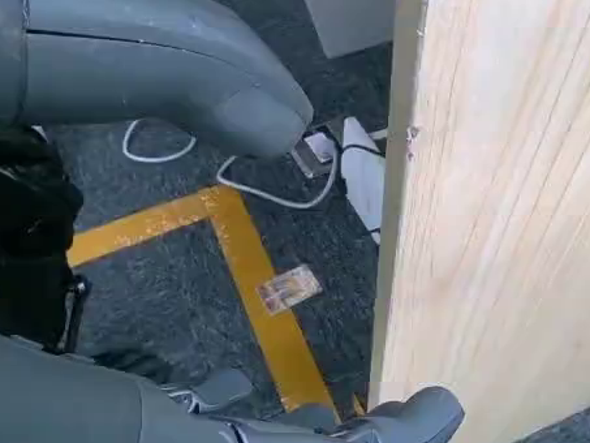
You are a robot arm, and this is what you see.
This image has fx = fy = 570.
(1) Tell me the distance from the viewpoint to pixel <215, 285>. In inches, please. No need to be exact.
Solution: Approx. 32 inches.
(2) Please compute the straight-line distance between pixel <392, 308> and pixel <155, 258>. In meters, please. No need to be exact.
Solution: Approx. 0.61 meters.
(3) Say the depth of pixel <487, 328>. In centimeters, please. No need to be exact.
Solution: Approx. 36 centimeters.
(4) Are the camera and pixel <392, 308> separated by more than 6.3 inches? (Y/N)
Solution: Y.
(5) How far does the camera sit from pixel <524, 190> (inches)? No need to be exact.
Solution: Approx. 10 inches.
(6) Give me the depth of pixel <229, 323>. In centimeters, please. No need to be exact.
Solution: Approx. 78 centimeters.
